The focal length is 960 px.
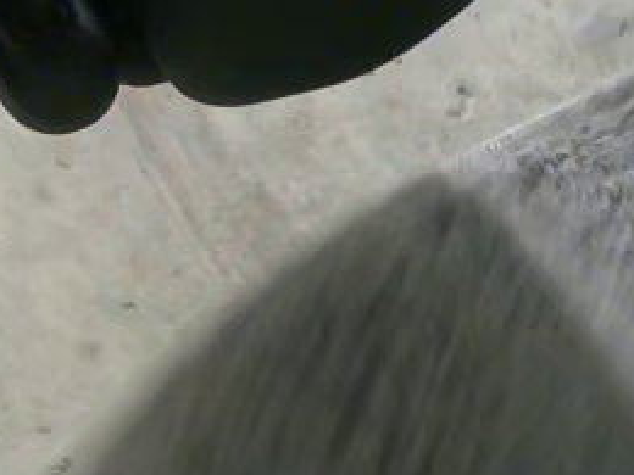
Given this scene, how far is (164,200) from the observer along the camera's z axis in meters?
0.55

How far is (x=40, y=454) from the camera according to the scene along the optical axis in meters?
0.48

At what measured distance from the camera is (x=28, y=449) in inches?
18.99

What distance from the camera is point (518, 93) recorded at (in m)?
0.63

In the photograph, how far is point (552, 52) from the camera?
647mm

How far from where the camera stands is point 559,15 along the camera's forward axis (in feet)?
2.17

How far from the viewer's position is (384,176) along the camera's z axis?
1.925ft
